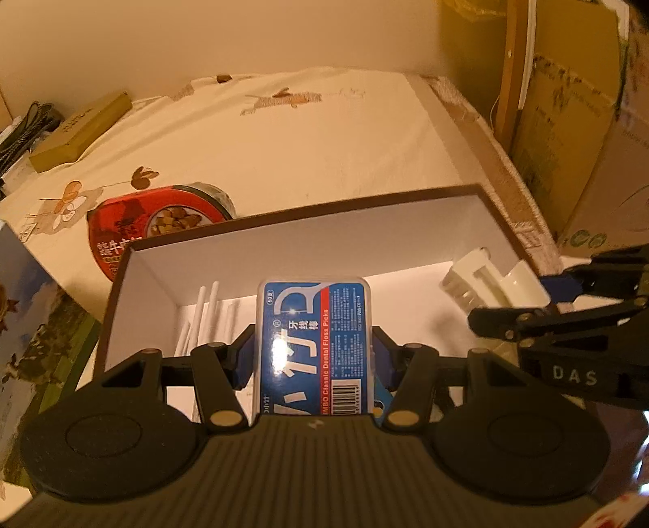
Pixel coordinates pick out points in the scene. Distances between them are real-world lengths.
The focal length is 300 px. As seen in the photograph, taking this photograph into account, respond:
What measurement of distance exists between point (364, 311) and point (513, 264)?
169 millimetres

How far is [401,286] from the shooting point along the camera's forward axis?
32.3cm

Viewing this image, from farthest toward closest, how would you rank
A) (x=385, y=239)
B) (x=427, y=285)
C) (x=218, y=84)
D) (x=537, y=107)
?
(x=218, y=84), (x=537, y=107), (x=427, y=285), (x=385, y=239)

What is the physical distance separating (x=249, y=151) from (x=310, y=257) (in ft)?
1.106

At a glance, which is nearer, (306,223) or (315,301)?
(315,301)

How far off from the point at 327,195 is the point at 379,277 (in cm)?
16.4

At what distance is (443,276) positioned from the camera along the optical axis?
32.6 centimetres

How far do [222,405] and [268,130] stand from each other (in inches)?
23.65

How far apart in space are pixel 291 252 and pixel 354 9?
0.776m

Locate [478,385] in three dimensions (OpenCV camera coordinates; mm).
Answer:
(44, 34, 68)

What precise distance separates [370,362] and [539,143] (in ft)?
1.715

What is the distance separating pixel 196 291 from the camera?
0.312m

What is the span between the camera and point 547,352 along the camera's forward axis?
0.085 m

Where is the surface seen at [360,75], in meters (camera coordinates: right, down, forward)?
(0.128, -0.516, 0.738)

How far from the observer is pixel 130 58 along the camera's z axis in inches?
29.03

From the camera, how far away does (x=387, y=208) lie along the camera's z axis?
255mm

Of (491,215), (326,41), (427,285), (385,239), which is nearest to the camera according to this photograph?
(491,215)

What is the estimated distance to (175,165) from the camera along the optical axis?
54.1 cm

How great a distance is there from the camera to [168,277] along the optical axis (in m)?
0.286

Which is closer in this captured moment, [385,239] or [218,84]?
[385,239]

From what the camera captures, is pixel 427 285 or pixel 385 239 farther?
pixel 427 285

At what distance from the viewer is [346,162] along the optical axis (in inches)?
19.10

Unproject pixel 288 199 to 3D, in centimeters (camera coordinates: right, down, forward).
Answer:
(-4.0, -8.7, 44.1)
